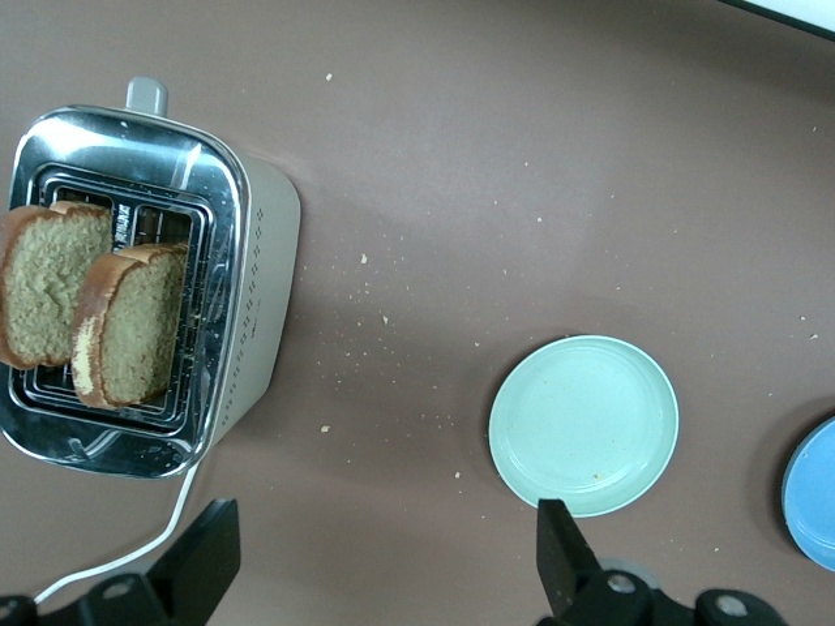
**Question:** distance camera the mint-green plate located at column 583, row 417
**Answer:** 538 millimetres

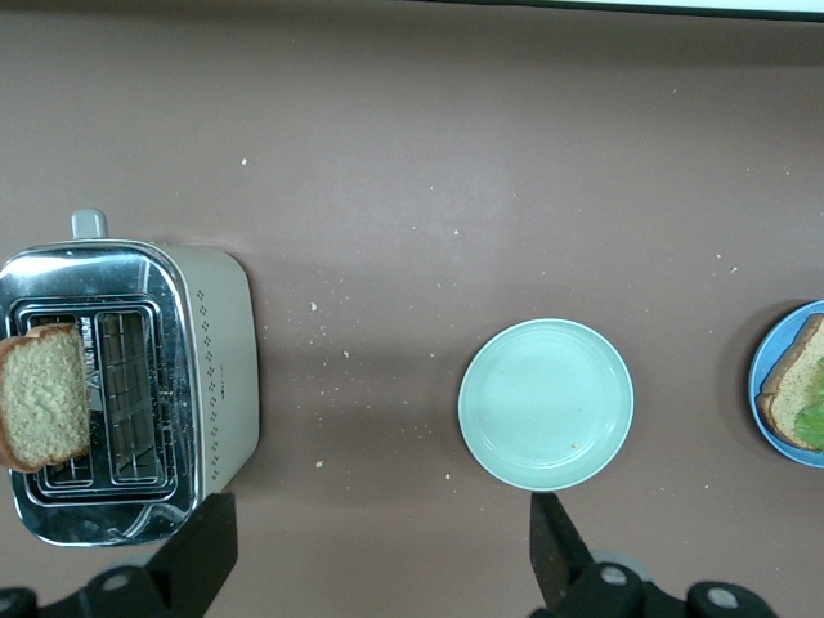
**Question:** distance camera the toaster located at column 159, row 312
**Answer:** 384 millimetres

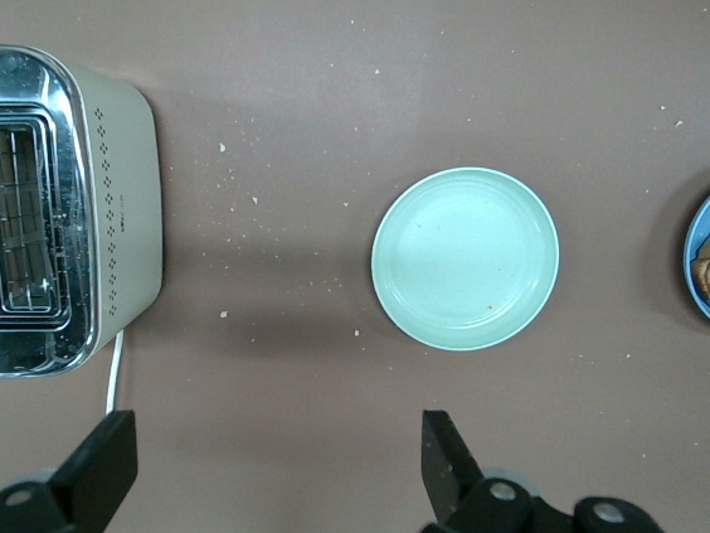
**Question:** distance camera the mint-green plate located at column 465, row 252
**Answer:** 532 millimetres

